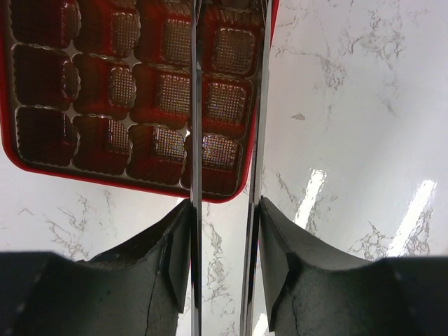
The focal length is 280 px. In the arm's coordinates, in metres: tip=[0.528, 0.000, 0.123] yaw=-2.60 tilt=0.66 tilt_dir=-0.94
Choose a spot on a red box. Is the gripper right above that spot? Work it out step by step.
Red box: at (42, 166)
Where the gripper would land: (235, 164)
Error right in the picture ≈ -0.146 m
Error up in the picture ≈ 0.007 m
Picture right, in the arm's axes = (cos(yaw), sin(yaw)) = (cos(-2.60), sin(-2.60)) = (-0.857, -0.516)
Picture up, in the arm's axes = (-sin(yaw), cos(yaw)) = (0.516, -0.857)
Move = error right * picture right + error up * picture up = -0.146 * (-0.857, -0.516) + 0.007 * (0.516, -0.857) = (0.129, 0.069) m
Target = tip + move = (0.528, 0.000) + (0.129, 0.069) = (0.657, 0.069) m
Distance to move = sqrt(0.129^2 + 0.069^2) = 0.146 m
Lined up (within 0.02 m)? 0.146 >= 0.02, so no
